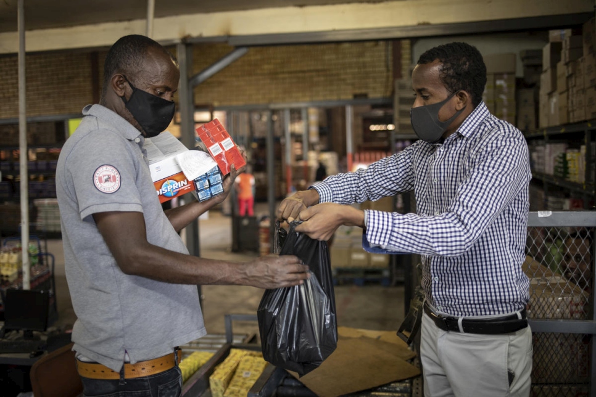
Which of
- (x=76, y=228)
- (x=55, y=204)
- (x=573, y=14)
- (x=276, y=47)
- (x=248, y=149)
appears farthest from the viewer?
(x=248, y=149)

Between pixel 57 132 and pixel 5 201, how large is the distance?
75.0 inches

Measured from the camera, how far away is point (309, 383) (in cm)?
284

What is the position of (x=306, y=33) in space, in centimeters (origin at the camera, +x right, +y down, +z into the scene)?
(8, -167, 500)

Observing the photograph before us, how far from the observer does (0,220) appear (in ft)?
34.4

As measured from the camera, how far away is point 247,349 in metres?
3.54

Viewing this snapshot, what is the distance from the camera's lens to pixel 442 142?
6.54ft

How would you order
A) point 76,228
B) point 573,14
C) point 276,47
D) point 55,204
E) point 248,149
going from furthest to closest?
point 248,149
point 55,204
point 276,47
point 573,14
point 76,228

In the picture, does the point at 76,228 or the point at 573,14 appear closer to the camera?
the point at 76,228

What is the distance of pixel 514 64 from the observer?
620 centimetres

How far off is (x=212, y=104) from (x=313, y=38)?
12.0ft

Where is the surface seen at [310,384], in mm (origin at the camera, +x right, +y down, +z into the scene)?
(69, 1068, 2828)

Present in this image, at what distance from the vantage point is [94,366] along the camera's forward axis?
1.71 metres

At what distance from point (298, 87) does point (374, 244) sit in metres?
7.54

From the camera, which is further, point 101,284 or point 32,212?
point 32,212

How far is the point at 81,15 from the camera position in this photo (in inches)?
203

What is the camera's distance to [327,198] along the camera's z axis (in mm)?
2238

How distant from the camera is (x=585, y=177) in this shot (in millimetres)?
4129

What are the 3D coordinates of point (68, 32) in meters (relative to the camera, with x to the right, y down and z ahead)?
(-2.60, -1.87, 5.57)

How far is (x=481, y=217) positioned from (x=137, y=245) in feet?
3.57

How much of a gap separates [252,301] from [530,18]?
4.77 meters

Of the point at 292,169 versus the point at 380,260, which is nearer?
the point at 380,260

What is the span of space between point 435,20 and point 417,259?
285cm
